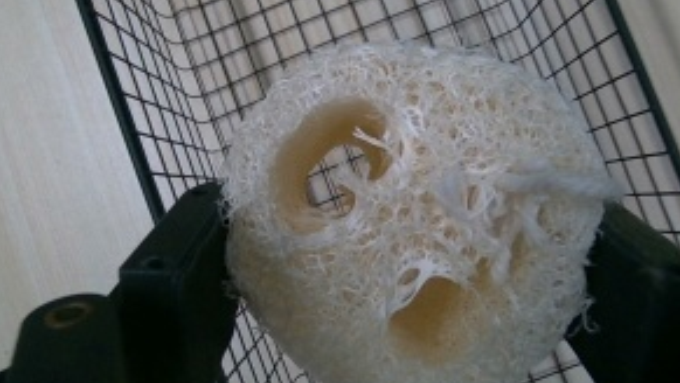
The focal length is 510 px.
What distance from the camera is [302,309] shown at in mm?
82

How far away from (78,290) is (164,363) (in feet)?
0.61

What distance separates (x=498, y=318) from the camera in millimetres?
80

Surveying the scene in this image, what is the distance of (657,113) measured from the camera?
0.476 ft

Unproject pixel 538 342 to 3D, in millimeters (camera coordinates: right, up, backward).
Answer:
(32, -24, -82)

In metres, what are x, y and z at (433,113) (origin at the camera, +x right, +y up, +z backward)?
(0.014, 0.012, -0.078)

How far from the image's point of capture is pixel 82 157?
0.763 ft

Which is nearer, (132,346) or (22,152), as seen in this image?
(132,346)

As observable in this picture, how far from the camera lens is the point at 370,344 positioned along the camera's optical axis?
81 mm

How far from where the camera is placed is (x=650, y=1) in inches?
8.49

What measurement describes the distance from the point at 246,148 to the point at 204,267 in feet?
0.07

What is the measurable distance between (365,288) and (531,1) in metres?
0.19

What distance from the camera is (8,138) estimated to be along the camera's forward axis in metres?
0.23

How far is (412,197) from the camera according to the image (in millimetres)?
77

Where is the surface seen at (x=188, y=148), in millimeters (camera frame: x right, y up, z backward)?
(-69, 20, -229)

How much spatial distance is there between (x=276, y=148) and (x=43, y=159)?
19.8cm

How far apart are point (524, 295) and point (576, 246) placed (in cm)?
1.1

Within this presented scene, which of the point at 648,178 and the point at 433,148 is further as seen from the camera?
the point at 648,178

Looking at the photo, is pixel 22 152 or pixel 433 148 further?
pixel 22 152

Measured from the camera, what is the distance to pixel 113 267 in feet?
0.76

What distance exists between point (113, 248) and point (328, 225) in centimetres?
18.3
